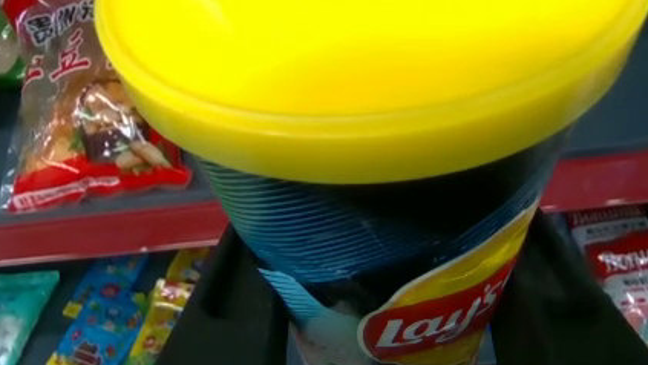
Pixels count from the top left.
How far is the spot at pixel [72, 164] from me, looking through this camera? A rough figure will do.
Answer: 435 millimeters.
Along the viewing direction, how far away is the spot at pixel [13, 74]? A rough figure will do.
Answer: 589 millimeters.
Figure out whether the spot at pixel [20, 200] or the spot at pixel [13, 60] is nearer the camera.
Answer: The spot at pixel [20, 200].
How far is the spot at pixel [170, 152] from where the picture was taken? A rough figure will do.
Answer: 422 millimeters.
